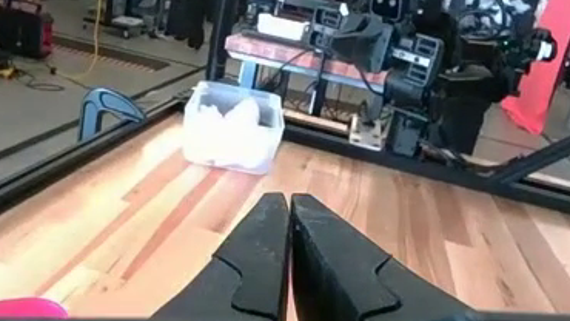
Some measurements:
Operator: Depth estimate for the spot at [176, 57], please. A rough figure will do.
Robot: 201 inches.
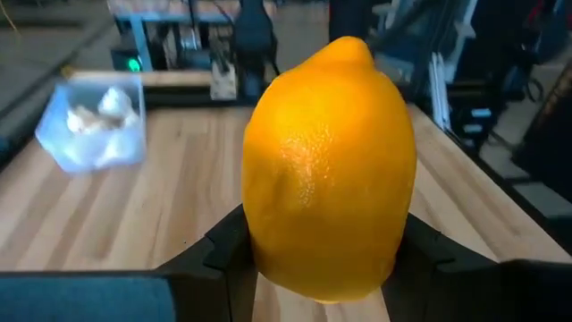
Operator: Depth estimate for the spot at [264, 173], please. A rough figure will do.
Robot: 3 inches.
